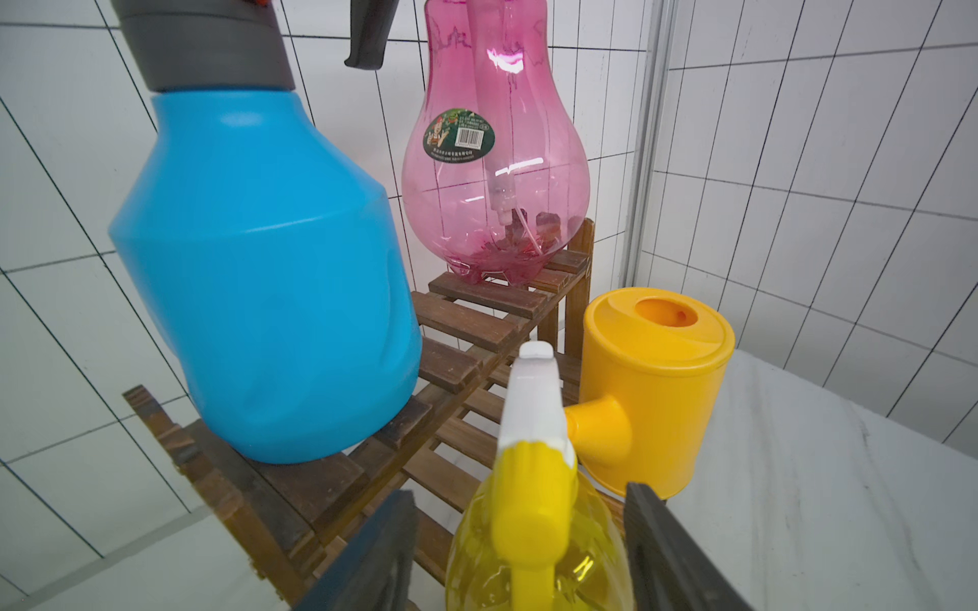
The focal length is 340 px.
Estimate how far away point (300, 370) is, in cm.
12.0
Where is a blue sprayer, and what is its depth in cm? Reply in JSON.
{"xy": [252, 234], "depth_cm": 10.0}
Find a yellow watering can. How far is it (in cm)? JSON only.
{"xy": [657, 338], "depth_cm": 21.9}
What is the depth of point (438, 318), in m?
0.229
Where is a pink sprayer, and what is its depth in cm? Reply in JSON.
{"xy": [497, 183], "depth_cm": 20.7}
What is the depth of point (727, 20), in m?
0.526
